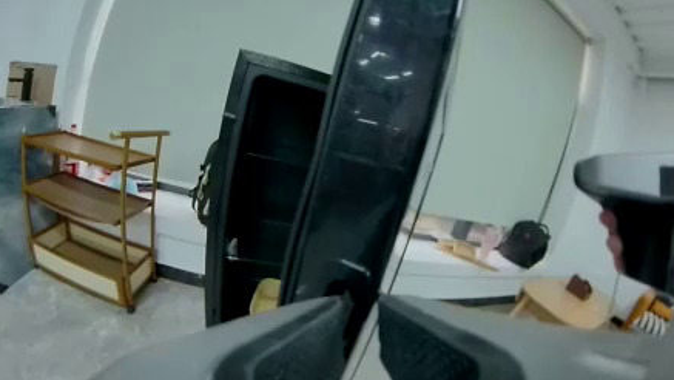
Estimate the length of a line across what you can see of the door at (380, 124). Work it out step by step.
Actual size ≈ 4.4 cm
Opposite edges: (325, 109), (427, 137)
Size in pixels = √((427 − 325)² + (137 − 109)²) = 106 px
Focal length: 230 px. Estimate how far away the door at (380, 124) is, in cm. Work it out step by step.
Depth = focal length × actual size ÷ size in pixels = 230 × 4.4 ÷ 106 = 9.5 cm
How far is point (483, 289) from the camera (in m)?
1.47
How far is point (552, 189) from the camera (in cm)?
174.3
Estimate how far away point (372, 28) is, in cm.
8.7
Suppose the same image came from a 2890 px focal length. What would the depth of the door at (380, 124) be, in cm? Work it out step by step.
Depth = focal length × actual size ÷ size in pixels = 2890 × 4.4 ÷ 106 = 120.0 cm
